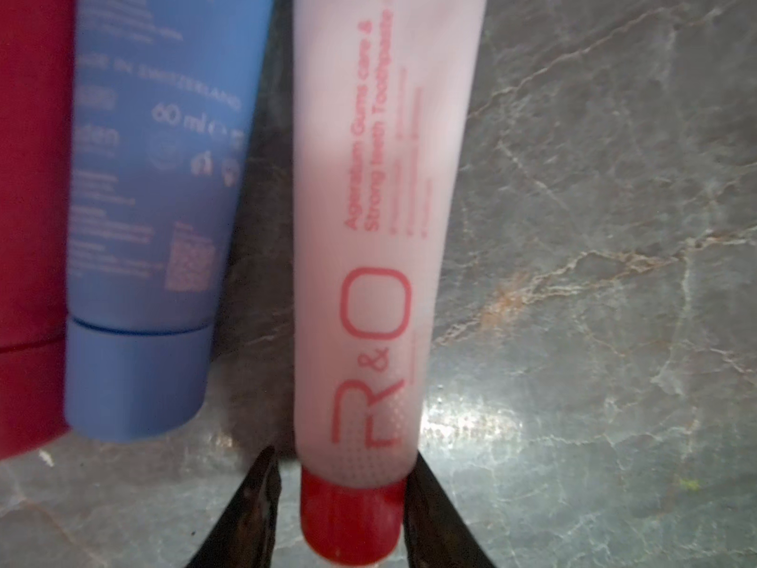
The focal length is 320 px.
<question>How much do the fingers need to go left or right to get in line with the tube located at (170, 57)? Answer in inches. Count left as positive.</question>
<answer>+1.3</answer>
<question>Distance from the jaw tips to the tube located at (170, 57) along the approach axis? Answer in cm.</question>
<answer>0.9</answer>
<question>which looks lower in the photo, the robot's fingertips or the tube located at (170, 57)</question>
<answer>the robot's fingertips</answer>
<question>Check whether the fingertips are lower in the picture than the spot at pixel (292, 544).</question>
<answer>no</answer>
